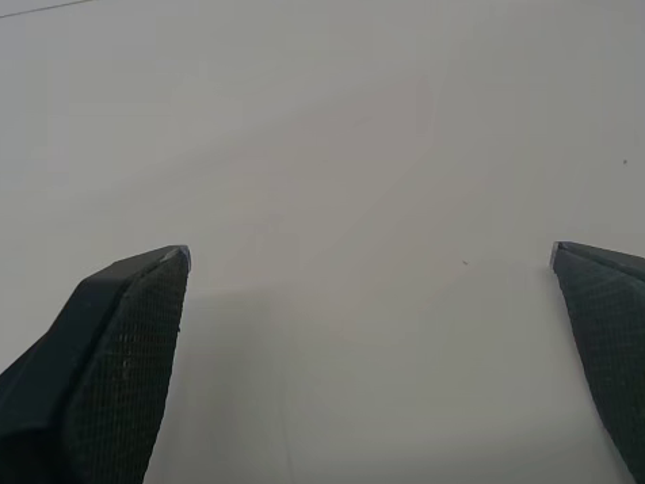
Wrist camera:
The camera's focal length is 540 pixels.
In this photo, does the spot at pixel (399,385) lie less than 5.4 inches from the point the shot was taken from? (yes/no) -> yes
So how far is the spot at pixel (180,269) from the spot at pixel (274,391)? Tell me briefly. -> About 1 inch.
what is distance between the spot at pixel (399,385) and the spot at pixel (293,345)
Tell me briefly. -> approx 1 inch
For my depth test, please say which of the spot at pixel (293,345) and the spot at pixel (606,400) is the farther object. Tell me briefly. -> The spot at pixel (293,345).
